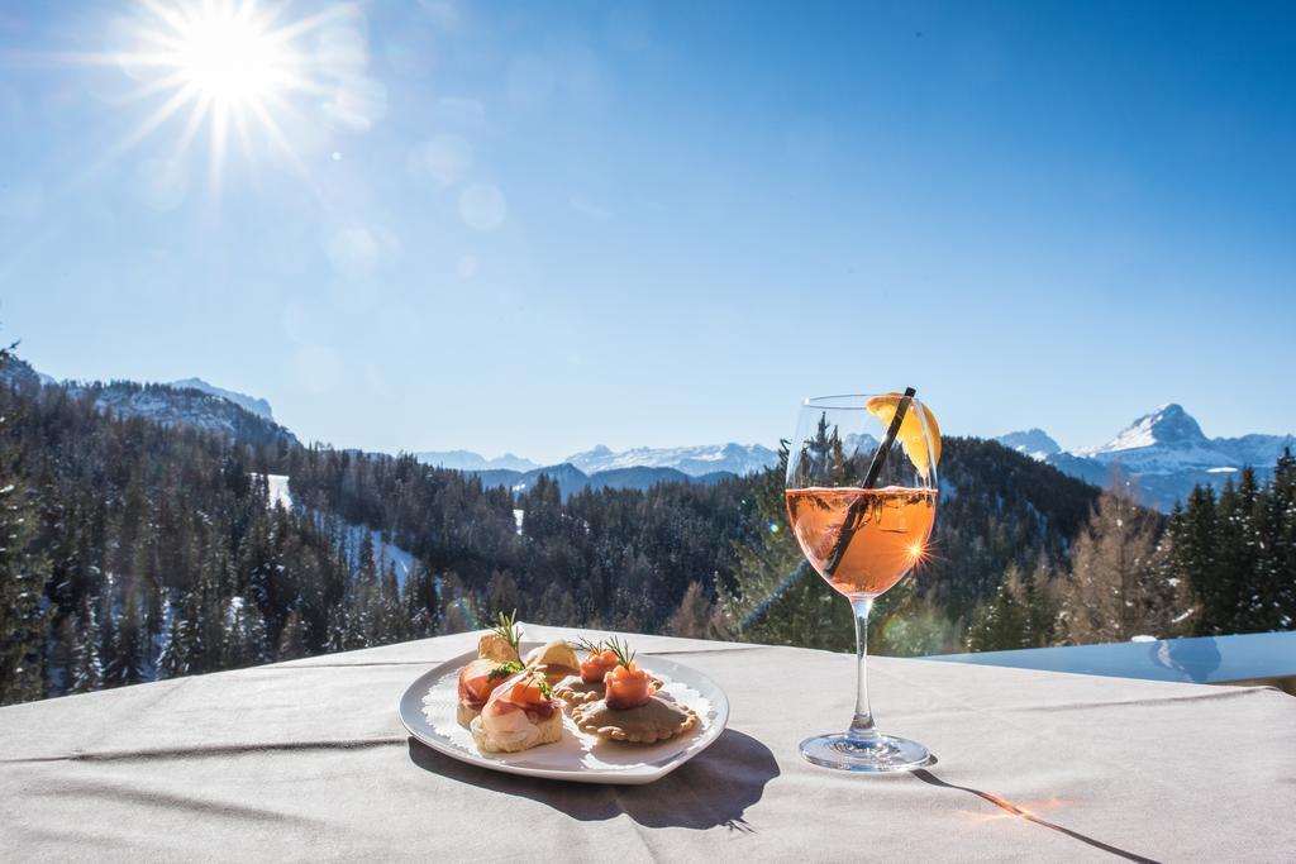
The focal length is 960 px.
<question>Give me the depth of the black straw at pixel 868,485.</question>
<answer>57.7 cm.</answer>
<question>Give me the depth of the bread slice at pixel 518,743.</question>
<answer>50.0 cm.</answer>
<question>Give me the depth of the orange slice garnish at pixel 910,430.</question>
<answer>57.7 cm.</answer>
<question>Give me the depth of the appetizer at pixel 632,705.</question>
<answer>53.0 cm.</answer>
<question>Give me the depth of the wine glass.</question>
<answer>58.2 cm.</answer>
<question>Give me the depth of the surface at 853,423.</question>
<answer>57.7 cm.</answer>
<question>I'm checking: the white plate at pixel 575,744 further than 70 cm from the camera?</question>
<answer>No.</answer>
<question>How far off is the surface at 815,481 from whoever took this picture?</question>
<answer>58.7 cm.</answer>
